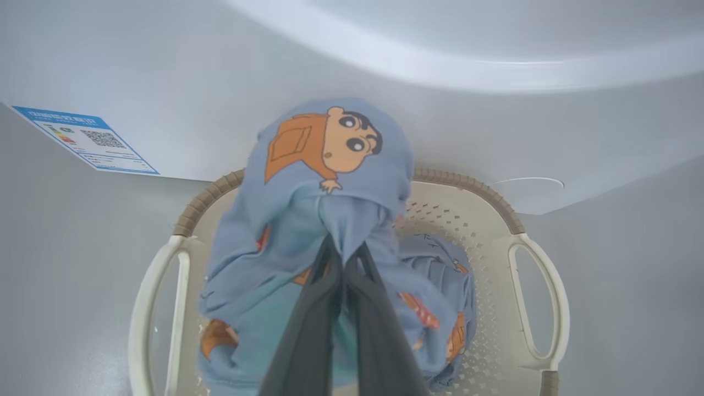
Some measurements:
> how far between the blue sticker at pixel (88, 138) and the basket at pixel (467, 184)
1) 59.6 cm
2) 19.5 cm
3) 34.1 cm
3
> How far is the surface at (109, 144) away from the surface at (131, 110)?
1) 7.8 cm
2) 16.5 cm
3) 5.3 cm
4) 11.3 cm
1
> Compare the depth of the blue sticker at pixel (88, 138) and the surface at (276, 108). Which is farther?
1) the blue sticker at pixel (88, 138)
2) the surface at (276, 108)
1
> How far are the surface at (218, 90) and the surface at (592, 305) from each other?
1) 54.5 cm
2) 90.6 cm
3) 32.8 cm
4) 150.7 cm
1
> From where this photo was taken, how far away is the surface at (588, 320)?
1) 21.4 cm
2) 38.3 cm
2
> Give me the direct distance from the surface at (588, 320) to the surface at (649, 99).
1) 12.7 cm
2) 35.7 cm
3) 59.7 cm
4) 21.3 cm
2
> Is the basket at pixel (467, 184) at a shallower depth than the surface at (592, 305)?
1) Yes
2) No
1
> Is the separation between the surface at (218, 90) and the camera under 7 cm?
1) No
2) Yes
1
